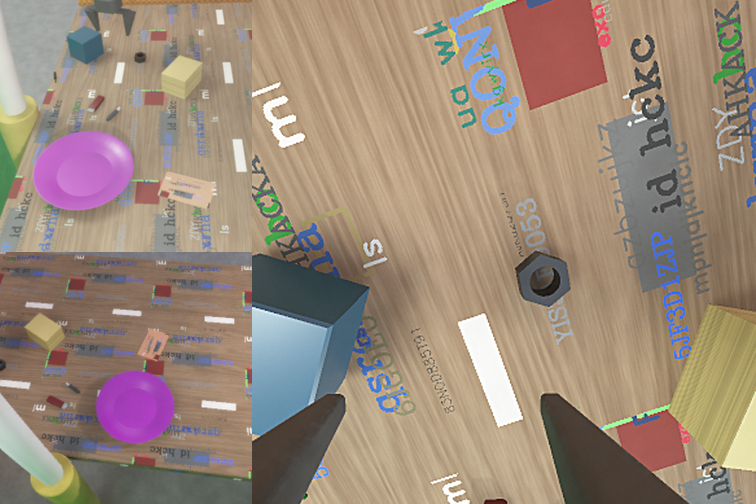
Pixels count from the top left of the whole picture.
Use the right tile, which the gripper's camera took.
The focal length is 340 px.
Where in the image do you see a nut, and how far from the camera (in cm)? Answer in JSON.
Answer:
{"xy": [553, 288], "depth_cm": 18.6}

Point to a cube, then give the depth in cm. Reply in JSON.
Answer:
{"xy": [256, 343], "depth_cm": 12.1}

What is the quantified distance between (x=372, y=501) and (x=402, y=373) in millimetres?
99

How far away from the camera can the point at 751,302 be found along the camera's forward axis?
8.35 inches

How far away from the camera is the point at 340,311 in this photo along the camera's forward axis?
0.138m

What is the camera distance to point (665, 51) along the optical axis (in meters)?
0.182

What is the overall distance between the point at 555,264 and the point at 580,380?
81 millimetres

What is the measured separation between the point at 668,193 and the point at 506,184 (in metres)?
0.089

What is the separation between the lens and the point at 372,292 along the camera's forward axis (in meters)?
0.182

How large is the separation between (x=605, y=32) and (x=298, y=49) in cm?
14.4

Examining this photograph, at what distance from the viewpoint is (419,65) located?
0.552 feet

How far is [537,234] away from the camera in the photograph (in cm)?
18.9

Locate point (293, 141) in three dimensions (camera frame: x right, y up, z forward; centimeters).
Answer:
(-10.4, 5.4, 16.5)

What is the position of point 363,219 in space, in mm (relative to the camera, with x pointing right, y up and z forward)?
(-75, 16, 175)

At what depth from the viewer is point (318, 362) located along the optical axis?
0.410ft

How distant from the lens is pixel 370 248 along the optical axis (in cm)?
17.8
